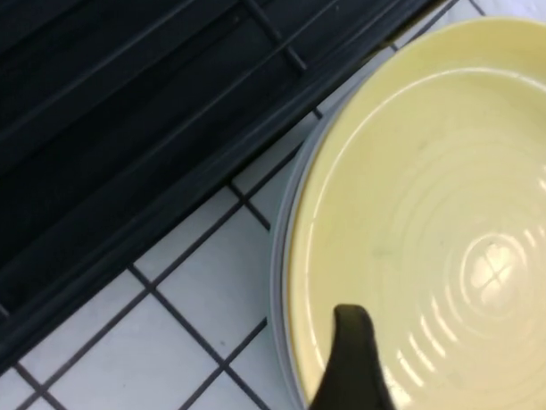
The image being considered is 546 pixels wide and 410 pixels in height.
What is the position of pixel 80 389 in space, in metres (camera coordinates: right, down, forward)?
(-0.068, 0.065, 0.193)

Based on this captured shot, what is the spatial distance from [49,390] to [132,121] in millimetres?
103

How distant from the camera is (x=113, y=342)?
19.9 cm

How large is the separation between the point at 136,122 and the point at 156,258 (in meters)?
0.054

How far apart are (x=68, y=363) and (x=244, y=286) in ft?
0.228

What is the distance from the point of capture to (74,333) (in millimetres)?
196

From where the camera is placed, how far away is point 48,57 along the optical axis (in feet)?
0.681

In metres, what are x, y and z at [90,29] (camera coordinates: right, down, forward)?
(-0.071, -0.068, 0.215)

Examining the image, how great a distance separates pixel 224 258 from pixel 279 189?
3.8cm

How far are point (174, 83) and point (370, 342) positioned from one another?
0.514 feet

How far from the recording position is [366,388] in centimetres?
8.2

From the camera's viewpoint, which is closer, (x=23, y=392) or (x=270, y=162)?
(x=23, y=392)

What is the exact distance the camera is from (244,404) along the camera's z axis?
210mm

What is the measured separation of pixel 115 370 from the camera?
0.649 feet

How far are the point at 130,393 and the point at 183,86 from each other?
0.394 feet

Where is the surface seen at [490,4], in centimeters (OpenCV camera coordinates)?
(11.4, -10.5, 28.7)

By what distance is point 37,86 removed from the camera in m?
0.204

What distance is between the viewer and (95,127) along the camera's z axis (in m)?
0.208

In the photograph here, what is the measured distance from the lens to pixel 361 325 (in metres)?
0.102
